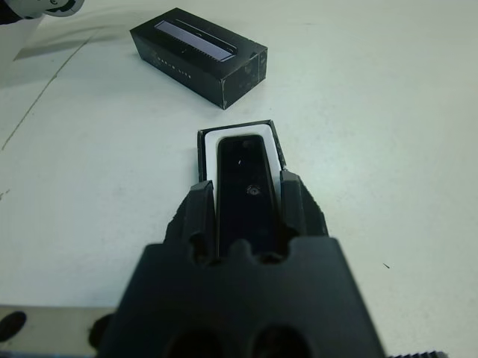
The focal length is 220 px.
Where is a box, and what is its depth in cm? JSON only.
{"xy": [214, 61], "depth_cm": 15.8}
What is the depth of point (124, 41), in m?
0.226
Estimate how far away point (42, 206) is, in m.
0.138
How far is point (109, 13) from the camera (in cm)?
26.1
